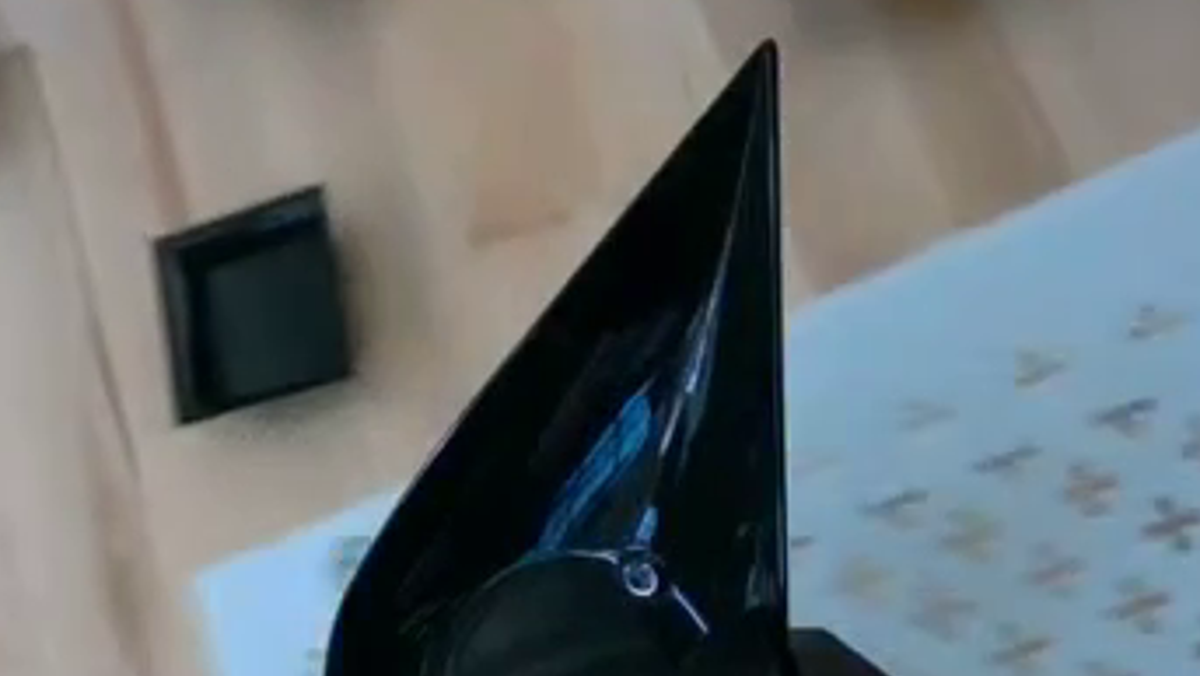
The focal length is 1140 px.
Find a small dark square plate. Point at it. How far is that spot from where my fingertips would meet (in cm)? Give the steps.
Where the fingertips would meet: pixel (793, 674), depth ≈ 11.0 cm
Small dark square plate: pixel (246, 267), depth ≈ 35.0 cm
Forward = object depth - fingertip depth = 35.0 - 11.0 = 24.0 cm
Right of the fingertips ≈ -14.7 cm
Down from the fingertips ≈ -8.4 cm
Straight-line distance = sqrt(forward^2 + right^2 + down^2) = sqrt(24.0^2 + (-14.7)^2 + (-8.4)^2) = 29.4 cm
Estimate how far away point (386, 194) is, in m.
0.35
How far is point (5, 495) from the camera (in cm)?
37.5
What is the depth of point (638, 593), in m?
0.12
